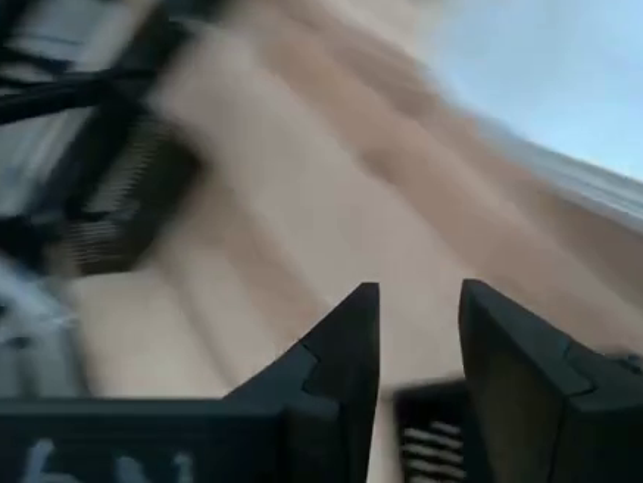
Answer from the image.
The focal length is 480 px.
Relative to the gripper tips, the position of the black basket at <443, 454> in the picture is lower.
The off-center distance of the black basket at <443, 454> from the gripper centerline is 23 millimetres right.
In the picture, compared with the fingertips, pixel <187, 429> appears lower.
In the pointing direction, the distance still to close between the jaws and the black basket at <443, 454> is 73 millimetres.
